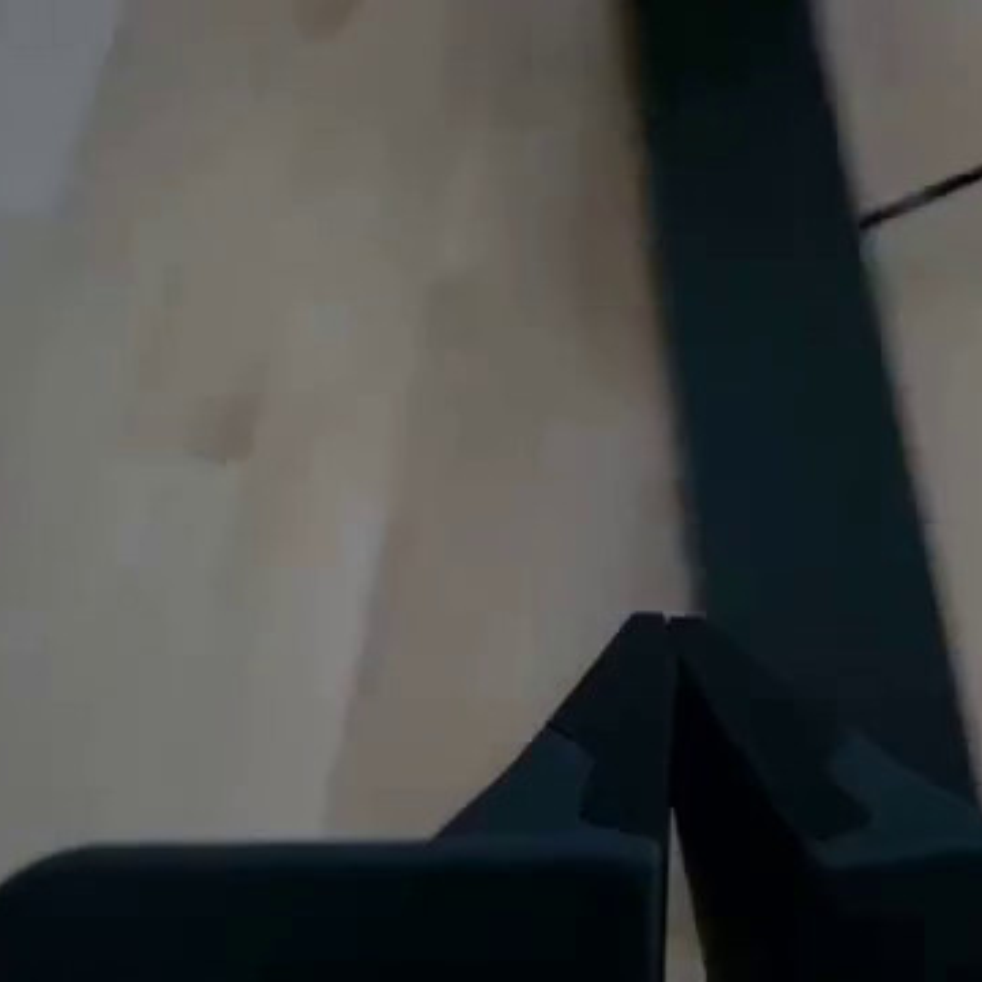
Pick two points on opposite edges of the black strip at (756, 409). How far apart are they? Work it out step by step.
Physical span ≈ 5.7 cm
Opposite edges: (684, 425), (886, 381)
Apparent span = √((886 - 684)² + (425 - 381)²) = 207 px
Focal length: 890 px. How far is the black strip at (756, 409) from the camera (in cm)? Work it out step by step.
Depth = focal length × physical span / apparent span = 890 × 5.7 / 207 = 24.5 cm
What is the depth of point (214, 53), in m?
0.300
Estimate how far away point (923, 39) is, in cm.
29.2
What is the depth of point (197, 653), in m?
0.246
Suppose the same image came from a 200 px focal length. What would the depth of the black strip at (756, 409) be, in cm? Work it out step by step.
Depth = focal length × physical span / apparent span = 200 × 5.7 / 207 = 5.5 cm
